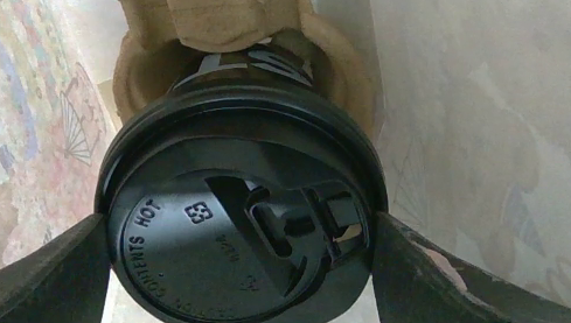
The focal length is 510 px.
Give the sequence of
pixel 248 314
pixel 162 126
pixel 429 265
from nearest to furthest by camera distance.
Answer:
pixel 429 265 < pixel 162 126 < pixel 248 314

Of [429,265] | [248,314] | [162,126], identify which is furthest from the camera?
[248,314]

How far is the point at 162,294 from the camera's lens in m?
0.148

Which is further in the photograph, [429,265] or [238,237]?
[238,237]

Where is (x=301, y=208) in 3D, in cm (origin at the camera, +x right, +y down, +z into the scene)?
(0.4, 1.3, 13.9)

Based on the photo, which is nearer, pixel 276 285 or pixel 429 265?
pixel 429 265

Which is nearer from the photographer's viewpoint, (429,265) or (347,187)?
(429,265)

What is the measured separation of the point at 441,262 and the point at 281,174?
4.8 centimetres

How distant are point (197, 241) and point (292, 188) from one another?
32 millimetres

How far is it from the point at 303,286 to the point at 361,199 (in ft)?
0.108

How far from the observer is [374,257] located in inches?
5.48

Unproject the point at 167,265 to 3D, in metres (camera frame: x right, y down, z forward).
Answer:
(-0.034, 0.030, 0.144)

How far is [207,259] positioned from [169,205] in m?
0.021

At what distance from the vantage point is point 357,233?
142 mm

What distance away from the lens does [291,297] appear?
0.153 meters

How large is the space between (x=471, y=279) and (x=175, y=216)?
0.256ft

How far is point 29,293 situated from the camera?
8.4cm

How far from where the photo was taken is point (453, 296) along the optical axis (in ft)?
0.287

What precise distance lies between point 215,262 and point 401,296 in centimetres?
5.6

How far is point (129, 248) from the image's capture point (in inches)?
5.44

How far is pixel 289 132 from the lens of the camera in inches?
5.27

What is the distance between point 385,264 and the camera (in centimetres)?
12.8

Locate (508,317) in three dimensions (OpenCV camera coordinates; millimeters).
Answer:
(31, 22, 74)
